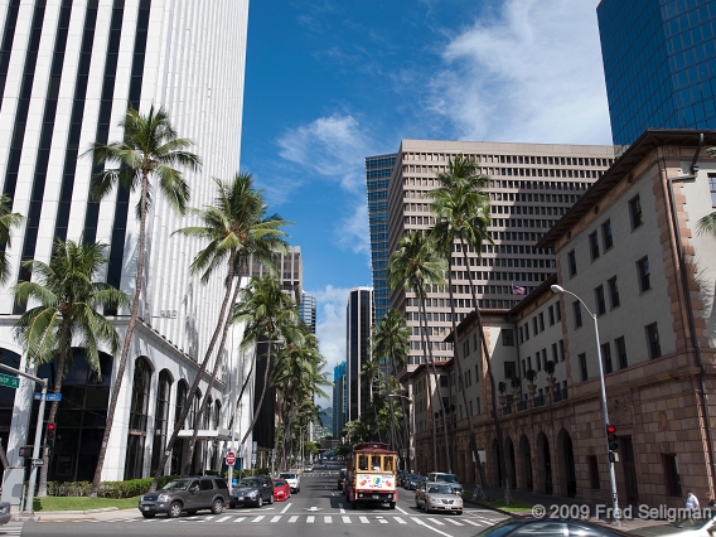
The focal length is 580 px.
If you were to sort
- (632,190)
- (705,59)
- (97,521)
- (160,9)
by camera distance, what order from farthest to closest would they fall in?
(705,59)
(160,9)
(632,190)
(97,521)

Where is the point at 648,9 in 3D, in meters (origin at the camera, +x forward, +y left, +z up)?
(75.48, -37.60, 33.52)

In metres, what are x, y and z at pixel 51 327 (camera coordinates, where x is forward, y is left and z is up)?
(30.02, 15.88, -3.03)

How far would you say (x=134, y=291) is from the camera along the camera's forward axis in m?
36.0

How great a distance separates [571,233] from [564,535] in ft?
97.4

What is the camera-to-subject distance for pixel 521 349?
54881 mm

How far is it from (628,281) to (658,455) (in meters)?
8.35

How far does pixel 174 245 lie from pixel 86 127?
34.5 feet

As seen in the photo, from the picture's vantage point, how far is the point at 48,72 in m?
39.8

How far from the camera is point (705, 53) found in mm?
69122

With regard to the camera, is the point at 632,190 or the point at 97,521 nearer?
the point at 97,521

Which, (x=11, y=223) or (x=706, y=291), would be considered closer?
(x=706, y=291)

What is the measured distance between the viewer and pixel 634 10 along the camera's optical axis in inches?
3107

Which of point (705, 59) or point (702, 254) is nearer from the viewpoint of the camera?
point (702, 254)

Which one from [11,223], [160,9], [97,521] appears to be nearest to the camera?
[97,521]

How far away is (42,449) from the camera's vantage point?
101ft

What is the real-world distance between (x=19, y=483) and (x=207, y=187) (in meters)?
36.1

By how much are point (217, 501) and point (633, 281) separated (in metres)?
23.3

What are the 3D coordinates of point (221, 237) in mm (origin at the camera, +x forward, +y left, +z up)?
(38741, 9119, 2056)

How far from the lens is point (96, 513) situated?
87.6 feet

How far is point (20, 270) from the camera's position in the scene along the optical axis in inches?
1419

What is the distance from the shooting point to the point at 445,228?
41.4 m

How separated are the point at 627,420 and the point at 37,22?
4545cm
